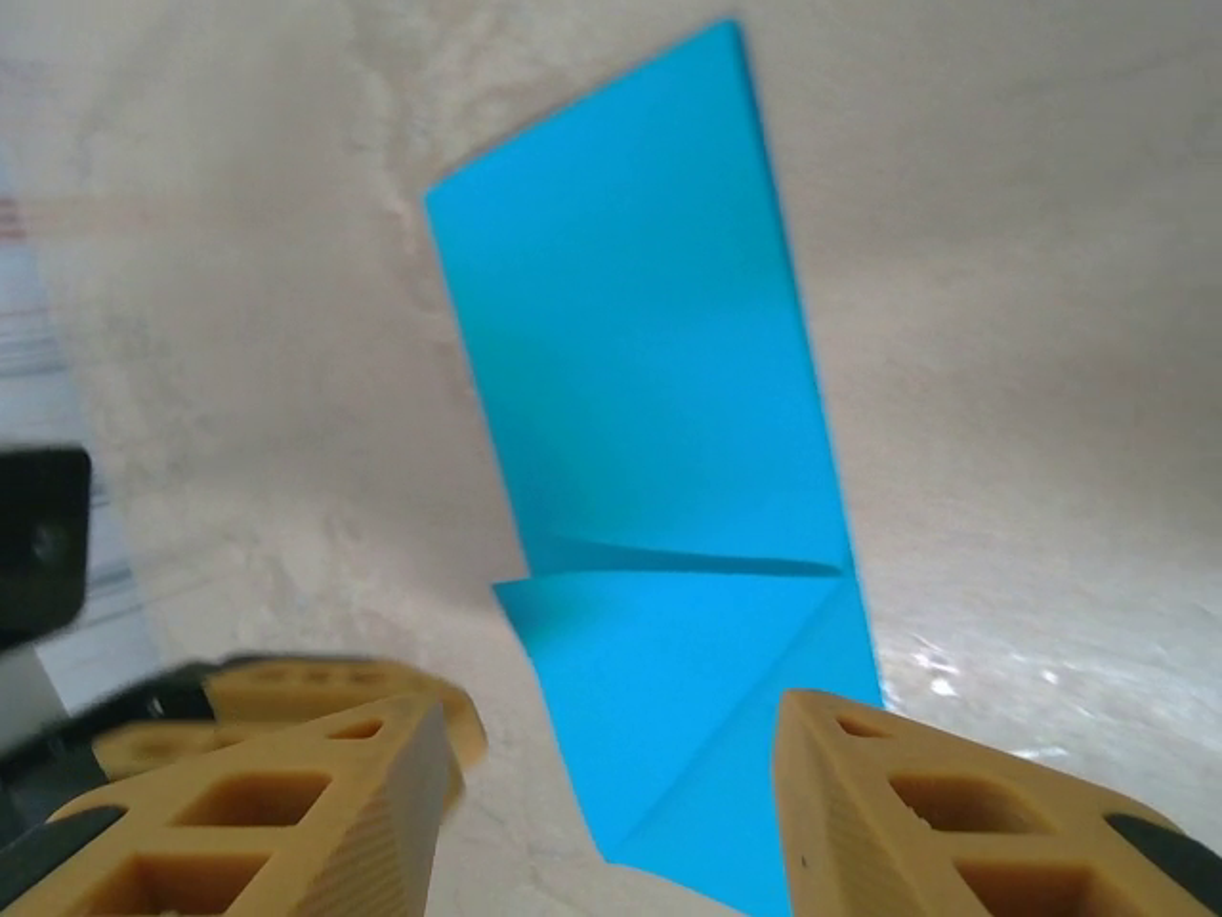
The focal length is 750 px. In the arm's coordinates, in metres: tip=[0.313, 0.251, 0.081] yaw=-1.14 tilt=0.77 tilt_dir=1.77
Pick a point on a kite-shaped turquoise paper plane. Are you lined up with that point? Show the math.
Kite-shaped turquoise paper plane: at (613, 249)
Where the gripper would land if lowered vertically: (862, 555)
Gap right in the picture ~ -0.060 m
Gap up in the picture ~ 0.054 m
Picture right, in the arm's axes = (cos(yaw), sin(yaw)) = (cos(-1.14), sin(-1.14)) = (0.418, -0.909)
Picture up, in the arm's axes = (-sin(yaw), cos(yaw)) = (0.909, 0.418)
Move = gap right * picture right + gap up * picture up = -0.060 * (0.418, -0.909) + 0.054 * (0.909, 0.418) = (0.024, 0.077) m
New position = tip + move = (0.313, 0.251) + (0.024, 0.077) = (0.337, 0.328) m
Distance to move = sqrt(0.024**2 + 0.077**2) = 0.081 m
Lined up (within 0.02 m)? 0.081 >= 0.02, so no
